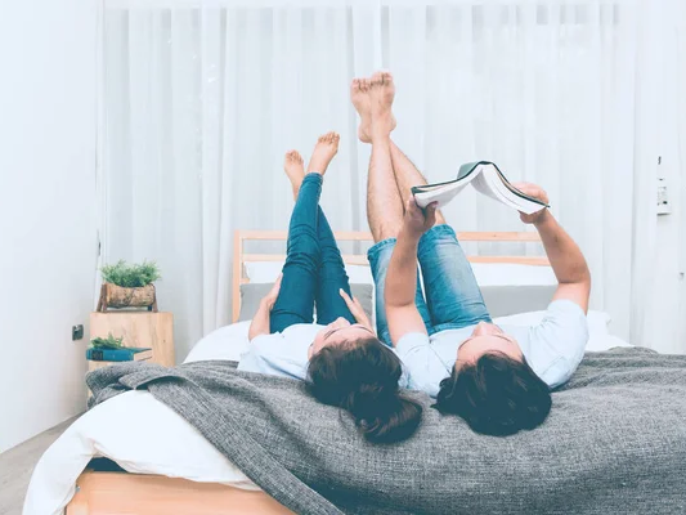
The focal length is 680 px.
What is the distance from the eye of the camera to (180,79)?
135 inches

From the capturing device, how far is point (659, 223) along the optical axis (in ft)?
11.3

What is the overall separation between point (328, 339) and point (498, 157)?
7.33ft

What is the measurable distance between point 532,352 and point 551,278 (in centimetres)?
151

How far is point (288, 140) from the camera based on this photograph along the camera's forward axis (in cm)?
342

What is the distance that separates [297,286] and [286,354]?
21.8 inches

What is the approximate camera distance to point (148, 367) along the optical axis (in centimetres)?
130

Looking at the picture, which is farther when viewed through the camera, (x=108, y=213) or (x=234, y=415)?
(x=108, y=213)

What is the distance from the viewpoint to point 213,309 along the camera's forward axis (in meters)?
3.38

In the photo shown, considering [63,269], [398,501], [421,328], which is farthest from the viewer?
[63,269]

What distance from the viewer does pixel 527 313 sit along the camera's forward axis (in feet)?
8.39

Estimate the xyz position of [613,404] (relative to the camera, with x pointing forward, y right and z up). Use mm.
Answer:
(1208, 476, -260)

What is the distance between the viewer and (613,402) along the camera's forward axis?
123cm

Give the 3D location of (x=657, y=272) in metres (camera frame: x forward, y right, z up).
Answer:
(3.40, 1.56, -0.07)

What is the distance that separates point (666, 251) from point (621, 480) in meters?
2.66

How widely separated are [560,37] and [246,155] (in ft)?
5.47

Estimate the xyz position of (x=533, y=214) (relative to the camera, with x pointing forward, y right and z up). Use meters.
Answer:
(1.57, 0.44, 0.10)

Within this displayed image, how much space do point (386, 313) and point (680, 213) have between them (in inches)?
90.1

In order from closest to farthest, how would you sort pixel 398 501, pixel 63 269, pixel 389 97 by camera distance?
1. pixel 398 501
2. pixel 389 97
3. pixel 63 269

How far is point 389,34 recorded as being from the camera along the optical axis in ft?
11.2

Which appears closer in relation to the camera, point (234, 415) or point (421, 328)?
point (234, 415)

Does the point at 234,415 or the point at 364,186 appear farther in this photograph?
the point at 364,186
